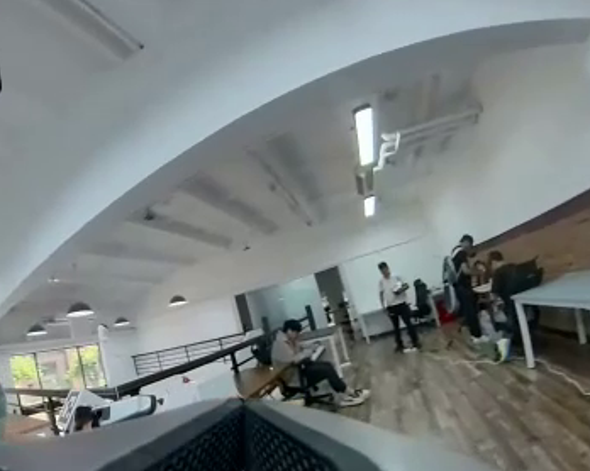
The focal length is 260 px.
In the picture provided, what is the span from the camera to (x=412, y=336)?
4259 mm

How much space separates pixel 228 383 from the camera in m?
1.186

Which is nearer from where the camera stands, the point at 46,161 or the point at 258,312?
the point at 46,161

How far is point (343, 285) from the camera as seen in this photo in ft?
18.170

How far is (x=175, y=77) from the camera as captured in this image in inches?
55.02

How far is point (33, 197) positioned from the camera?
6.146 ft

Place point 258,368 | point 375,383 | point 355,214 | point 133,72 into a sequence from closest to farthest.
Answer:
1. point 133,72
2. point 258,368
3. point 375,383
4. point 355,214

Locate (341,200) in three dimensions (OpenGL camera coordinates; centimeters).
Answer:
(105.8, 79.3, -592.3)

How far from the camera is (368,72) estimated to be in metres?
1.115

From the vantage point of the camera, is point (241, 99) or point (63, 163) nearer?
point (241, 99)

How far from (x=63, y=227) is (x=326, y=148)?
3.606 meters

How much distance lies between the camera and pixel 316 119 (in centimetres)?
334.3

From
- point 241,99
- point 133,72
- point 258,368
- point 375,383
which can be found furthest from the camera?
point 375,383

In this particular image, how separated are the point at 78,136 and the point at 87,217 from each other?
883 millimetres

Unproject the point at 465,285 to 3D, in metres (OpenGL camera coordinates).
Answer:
(2.577, -0.662, -3.564)

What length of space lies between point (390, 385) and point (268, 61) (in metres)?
3.438

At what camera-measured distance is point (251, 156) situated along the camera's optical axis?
3572 mm

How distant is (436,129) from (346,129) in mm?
1203

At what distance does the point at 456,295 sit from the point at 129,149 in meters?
4.470

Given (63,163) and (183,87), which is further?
(63,163)

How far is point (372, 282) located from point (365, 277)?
0.584 ft

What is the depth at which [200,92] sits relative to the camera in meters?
1.292

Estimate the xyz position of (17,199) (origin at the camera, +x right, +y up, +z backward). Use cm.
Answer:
(-328.3, 61.0, -205.1)
